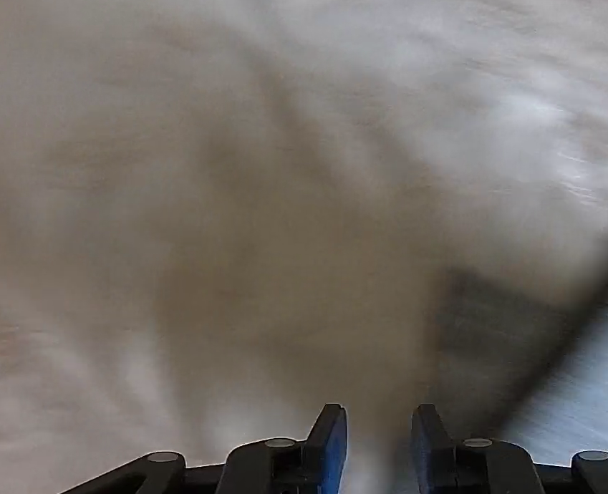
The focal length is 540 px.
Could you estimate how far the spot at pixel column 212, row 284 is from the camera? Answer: It's roughly 222 millimetres from the lens.
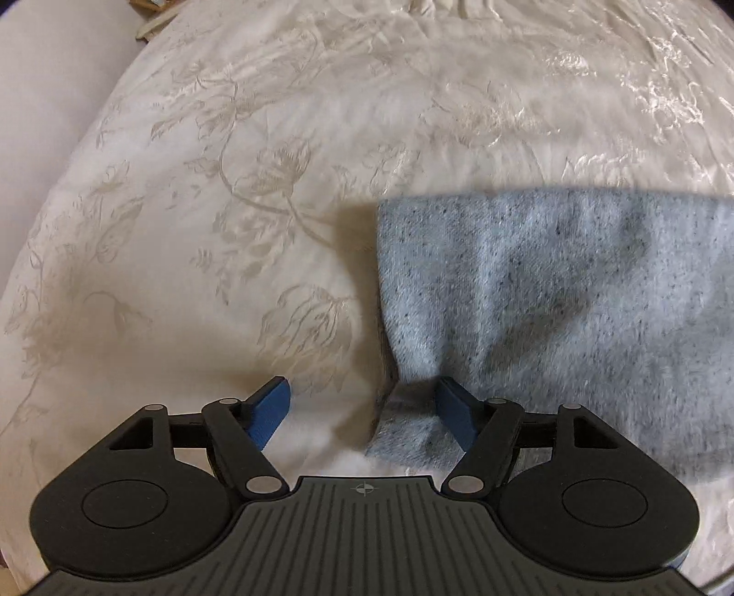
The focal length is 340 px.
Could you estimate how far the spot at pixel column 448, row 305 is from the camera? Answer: It's roughly 149 millimetres from the lens.
